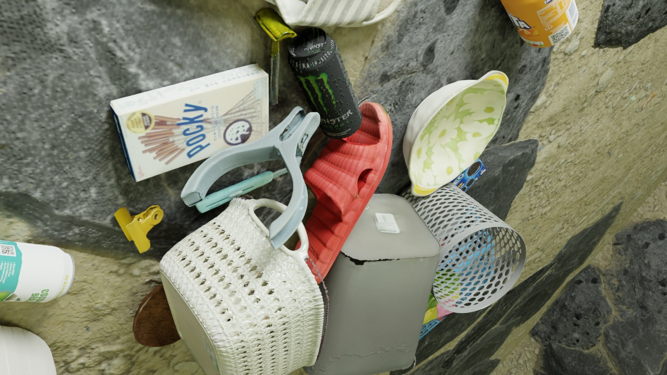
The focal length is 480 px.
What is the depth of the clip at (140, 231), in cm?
52.4
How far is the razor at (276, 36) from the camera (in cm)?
48.9
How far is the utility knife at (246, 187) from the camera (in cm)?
59.0
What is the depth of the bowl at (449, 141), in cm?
72.4
